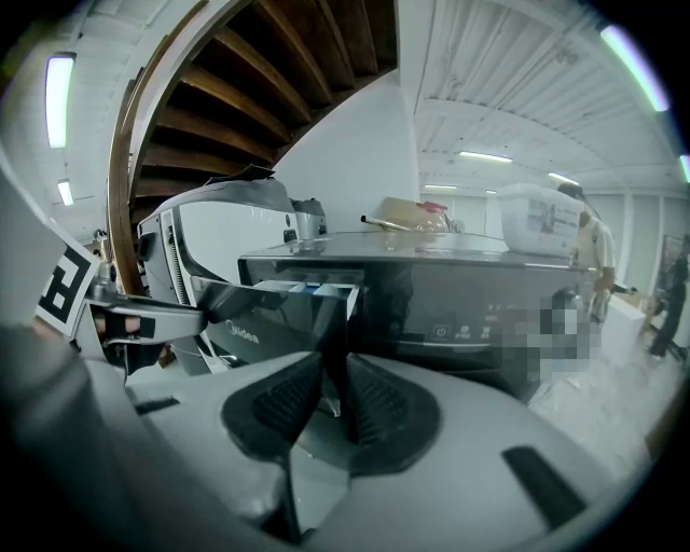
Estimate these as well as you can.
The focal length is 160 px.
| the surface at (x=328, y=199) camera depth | 152.6 centimetres |
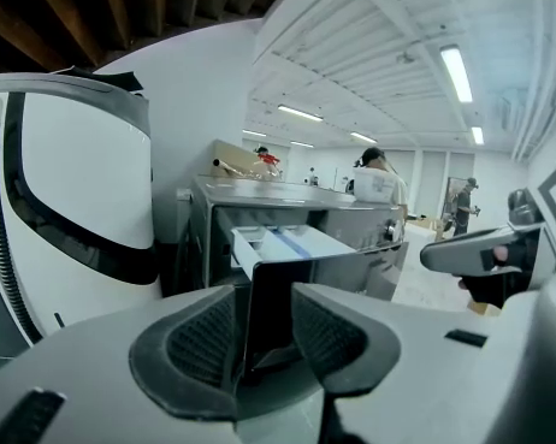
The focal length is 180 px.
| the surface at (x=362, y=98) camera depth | 302.5 centimetres |
